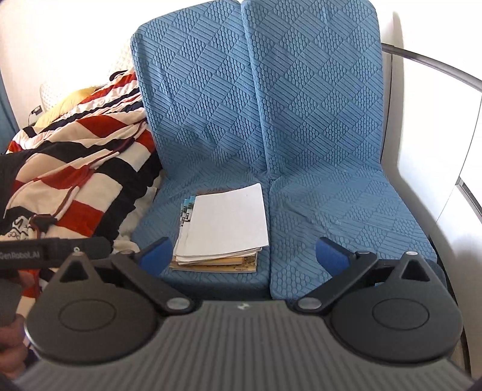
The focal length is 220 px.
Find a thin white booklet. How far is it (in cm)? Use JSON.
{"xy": [228, 222], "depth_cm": 48.1}
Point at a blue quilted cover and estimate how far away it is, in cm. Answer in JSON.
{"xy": [268, 93], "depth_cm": 51.2}
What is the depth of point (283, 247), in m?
0.452
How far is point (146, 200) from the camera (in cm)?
63.9
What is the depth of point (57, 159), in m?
0.506
